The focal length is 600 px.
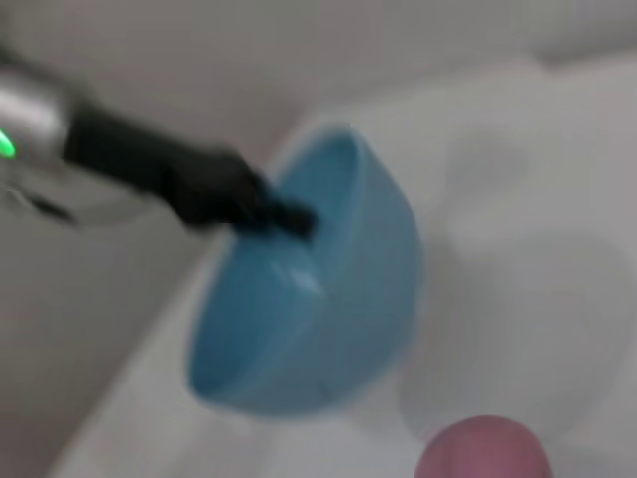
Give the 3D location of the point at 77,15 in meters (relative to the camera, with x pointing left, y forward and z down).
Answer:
(0.349, 0.856, -0.317)

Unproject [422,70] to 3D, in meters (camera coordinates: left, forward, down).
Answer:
(-0.105, 0.653, -0.184)

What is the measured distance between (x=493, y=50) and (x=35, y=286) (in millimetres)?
865

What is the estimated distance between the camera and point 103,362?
117.2cm

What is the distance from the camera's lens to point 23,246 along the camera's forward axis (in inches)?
40.14

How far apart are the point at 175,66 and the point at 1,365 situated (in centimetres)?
64.0

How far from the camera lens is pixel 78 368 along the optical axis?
1164 millimetres

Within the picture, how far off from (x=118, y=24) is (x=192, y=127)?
0.591 feet

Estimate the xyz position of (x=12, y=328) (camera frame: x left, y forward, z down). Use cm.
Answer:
(55.7, 108.5, 15.6)

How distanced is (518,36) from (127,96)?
60.9 centimetres

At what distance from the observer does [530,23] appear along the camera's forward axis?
518mm

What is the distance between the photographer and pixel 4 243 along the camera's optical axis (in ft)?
3.308

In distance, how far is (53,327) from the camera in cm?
110.8

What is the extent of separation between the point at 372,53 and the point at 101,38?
17.05 inches

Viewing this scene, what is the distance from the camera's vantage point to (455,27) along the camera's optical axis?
1.875ft

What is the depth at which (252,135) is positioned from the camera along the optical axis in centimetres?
98.9

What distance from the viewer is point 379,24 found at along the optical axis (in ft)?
2.073
